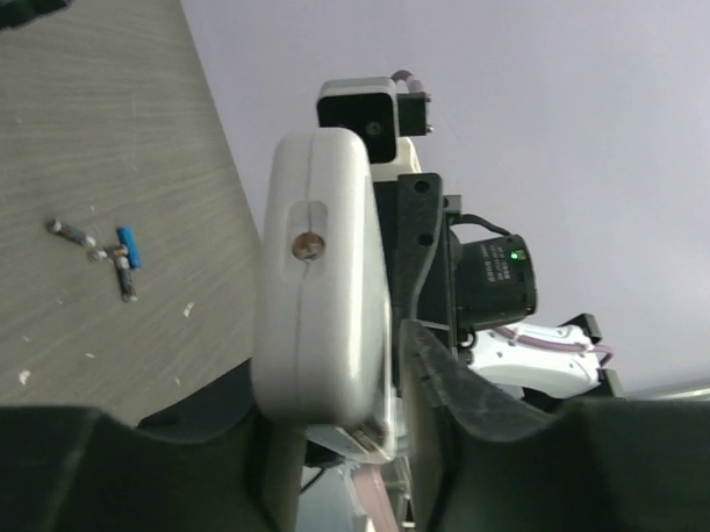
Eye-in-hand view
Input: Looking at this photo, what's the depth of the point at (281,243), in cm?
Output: 8.4 cm.
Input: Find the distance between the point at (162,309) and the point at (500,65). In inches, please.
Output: 23.7 in.
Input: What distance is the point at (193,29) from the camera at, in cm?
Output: 78.6 cm.
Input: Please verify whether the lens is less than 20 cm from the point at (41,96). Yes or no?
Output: No.
